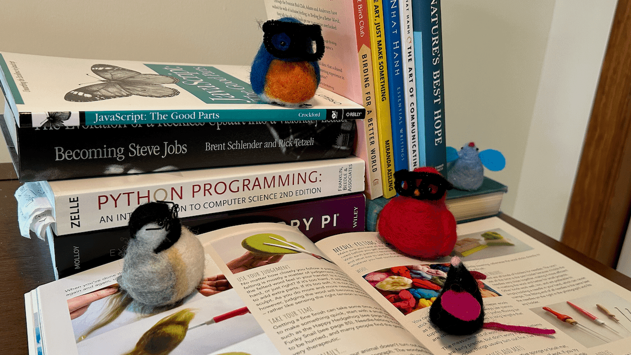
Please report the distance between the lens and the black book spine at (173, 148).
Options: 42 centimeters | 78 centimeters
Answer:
42 centimeters
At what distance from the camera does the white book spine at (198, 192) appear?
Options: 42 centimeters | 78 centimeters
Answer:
42 centimeters
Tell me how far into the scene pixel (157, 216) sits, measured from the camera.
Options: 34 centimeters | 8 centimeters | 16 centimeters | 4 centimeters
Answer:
34 centimeters
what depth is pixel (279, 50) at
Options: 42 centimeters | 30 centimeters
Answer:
42 centimeters
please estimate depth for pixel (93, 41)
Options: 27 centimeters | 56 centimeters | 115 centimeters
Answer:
56 centimeters
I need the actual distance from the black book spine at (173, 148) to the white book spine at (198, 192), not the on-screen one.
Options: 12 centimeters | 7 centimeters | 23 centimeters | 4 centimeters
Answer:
4 centimeters
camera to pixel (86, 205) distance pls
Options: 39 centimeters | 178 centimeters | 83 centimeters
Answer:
39 centimeters
